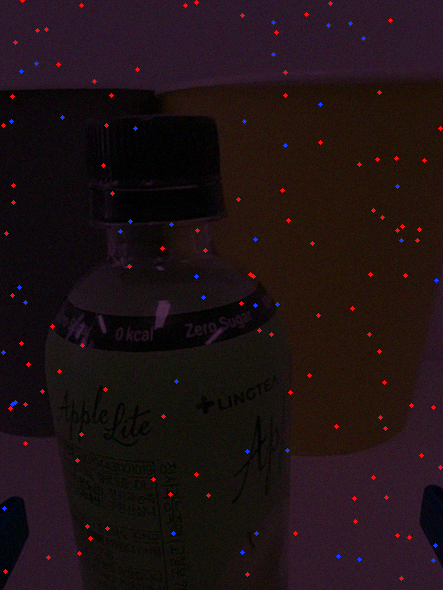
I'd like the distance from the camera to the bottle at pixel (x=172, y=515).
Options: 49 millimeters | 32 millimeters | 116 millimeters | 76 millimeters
116 millimeters

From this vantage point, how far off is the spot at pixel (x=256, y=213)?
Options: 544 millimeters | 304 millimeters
304 millimeters

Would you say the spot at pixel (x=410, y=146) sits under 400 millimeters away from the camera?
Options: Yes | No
Yes

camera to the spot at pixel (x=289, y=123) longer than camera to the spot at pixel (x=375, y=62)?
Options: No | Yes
No

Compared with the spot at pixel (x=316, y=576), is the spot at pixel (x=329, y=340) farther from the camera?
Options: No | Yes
Yes

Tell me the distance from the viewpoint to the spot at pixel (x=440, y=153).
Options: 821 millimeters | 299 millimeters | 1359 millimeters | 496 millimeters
299 millimeters

